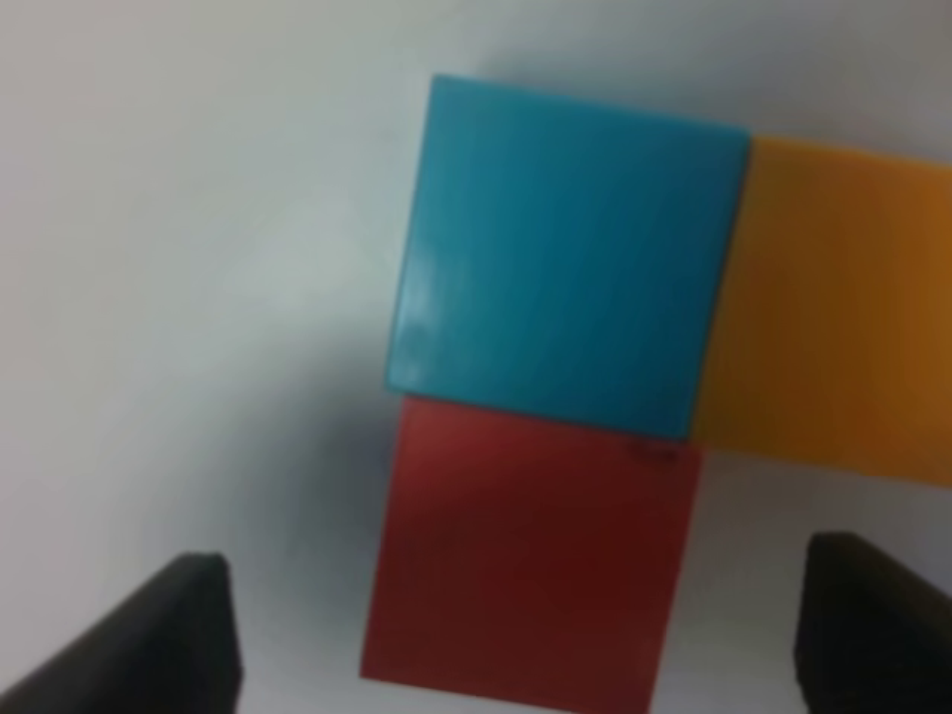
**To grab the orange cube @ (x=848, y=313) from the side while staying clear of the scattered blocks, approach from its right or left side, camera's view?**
Right.

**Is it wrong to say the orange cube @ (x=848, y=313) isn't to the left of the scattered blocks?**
No.

